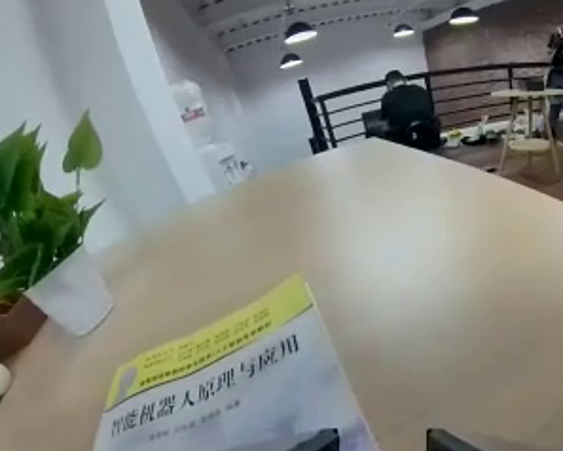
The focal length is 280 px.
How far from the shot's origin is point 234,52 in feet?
17.490

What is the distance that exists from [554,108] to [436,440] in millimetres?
4268

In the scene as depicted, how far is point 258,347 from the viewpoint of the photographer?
0.178 m

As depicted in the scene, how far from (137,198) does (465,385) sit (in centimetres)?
147.1

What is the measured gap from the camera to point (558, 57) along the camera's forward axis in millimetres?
2357

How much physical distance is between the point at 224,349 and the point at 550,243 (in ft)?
0.870

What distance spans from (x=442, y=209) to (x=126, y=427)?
1.101ft

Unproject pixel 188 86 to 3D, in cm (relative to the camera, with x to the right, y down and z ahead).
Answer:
(-64.4, -92.7, 194.9)

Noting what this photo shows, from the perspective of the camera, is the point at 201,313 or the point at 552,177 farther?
the point at 552,177

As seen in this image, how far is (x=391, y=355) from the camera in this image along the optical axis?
139mm

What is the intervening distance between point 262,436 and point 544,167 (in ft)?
9.677

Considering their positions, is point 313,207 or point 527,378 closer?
point 527,378

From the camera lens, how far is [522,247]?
0.557 feet

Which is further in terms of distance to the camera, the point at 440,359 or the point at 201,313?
the point at 201,313

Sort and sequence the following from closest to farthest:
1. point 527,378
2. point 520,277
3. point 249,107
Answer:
point 527,378, point 520,277, point 249,107

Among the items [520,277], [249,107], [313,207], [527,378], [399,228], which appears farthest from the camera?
[249,107]

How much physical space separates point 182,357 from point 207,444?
8.6 cm

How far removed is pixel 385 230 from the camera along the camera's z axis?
276mm

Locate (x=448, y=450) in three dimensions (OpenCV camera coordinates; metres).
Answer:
(0.044, 0.065, 0.055)

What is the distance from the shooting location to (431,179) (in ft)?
1.199

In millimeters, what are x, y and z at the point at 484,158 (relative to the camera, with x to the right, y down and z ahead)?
(2011, -808, 2473)

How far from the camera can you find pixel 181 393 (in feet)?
0.556

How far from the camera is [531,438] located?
0.206ft
